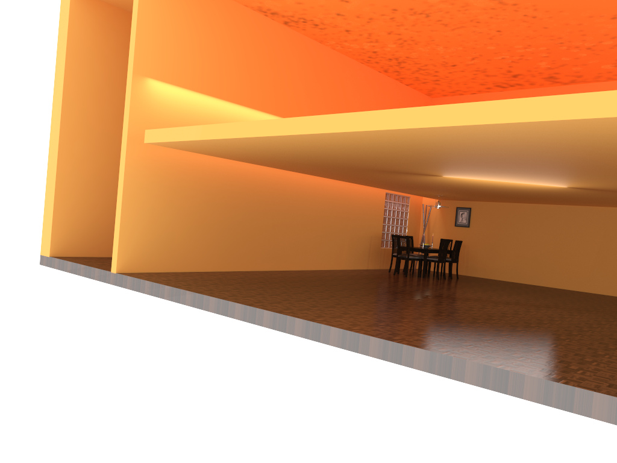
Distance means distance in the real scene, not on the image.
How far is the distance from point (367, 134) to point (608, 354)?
2.80 m

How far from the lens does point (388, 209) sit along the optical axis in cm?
1202

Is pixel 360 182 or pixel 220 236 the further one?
pixel 360 182

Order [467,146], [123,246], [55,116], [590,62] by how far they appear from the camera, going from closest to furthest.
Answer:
[467,146] → [123,246] → [55,116] → [590,62]

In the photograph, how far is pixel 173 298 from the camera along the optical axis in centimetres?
624

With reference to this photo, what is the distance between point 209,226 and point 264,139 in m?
2.99

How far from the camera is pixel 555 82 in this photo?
431 inches

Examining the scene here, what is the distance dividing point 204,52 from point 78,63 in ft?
7.30

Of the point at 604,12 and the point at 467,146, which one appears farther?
the point at 604,12

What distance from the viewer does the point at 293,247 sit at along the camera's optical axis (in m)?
9.69

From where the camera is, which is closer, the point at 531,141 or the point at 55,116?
the point at 531,141

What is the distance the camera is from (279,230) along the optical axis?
9393 mm

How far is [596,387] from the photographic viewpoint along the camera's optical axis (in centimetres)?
344

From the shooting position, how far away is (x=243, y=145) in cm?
619

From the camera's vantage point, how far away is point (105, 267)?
7.64 m

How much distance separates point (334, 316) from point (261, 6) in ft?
17.8

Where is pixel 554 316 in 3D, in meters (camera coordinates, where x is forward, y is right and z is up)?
(6.62, 3.04, -1.06)

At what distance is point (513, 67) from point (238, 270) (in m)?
6.49

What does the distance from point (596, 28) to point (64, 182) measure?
8541 millimetres

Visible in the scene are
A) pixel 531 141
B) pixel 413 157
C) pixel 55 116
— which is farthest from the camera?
pixel 55 116

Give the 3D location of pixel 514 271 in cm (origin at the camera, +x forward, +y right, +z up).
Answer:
(1159, 446, -87)

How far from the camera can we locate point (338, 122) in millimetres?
4754

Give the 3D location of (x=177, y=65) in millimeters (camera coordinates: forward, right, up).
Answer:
(7555, -1853, 2347)
